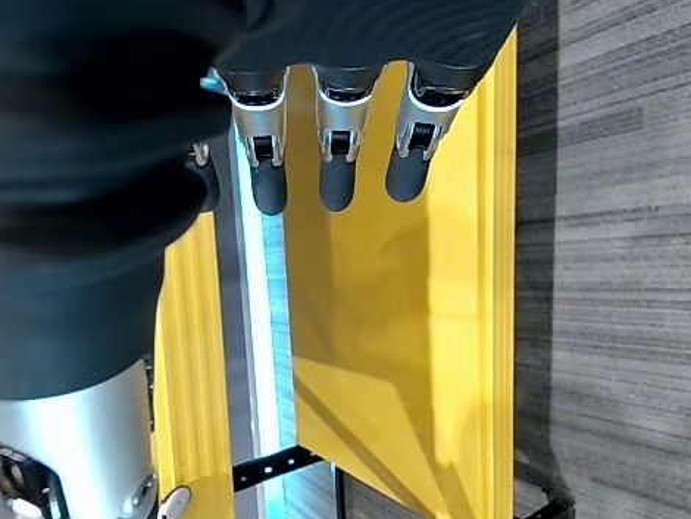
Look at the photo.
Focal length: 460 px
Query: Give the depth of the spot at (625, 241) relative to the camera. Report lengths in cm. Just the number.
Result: 56.4
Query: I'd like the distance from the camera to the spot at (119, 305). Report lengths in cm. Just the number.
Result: 5.9
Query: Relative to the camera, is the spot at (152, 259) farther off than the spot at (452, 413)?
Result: No
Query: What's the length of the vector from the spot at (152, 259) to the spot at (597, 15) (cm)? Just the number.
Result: 66.6
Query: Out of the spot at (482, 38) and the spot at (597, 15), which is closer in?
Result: spot at (482, 38)
